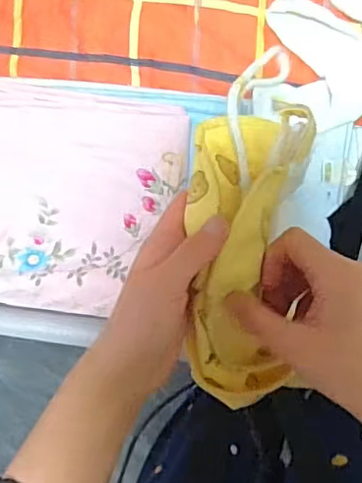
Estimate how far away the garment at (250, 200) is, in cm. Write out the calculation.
Endpoints: (275, 46), (237, 409)
True size: about 25.0 cm
Size in the image = sqrt((275 - 237)^2 + (409 - 46)^2) = 365 px
Focal length: about 580 px
Distance = focal length * true size / size in the image = 580 * 25.0 / 365 = 39.7 cm
